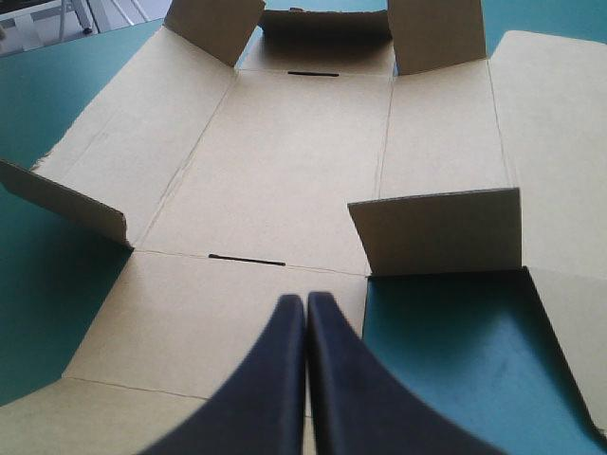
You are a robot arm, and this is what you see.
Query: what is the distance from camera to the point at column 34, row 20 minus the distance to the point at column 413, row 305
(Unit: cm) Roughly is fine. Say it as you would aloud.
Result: two hundred fifty-four centimetres
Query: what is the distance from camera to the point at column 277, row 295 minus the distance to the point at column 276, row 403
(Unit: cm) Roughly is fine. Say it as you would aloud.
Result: twenty-five centimetres
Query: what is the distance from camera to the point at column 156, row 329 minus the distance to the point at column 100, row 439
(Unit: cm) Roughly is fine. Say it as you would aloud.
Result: five centimetres
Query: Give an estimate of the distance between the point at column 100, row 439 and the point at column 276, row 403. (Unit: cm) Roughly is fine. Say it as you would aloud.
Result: twenty-four centimetres
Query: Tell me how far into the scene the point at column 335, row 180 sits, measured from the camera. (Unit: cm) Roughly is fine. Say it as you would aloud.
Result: forty centimetres
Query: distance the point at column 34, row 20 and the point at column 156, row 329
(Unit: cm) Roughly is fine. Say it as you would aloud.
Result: three hundred nineteen centimetres
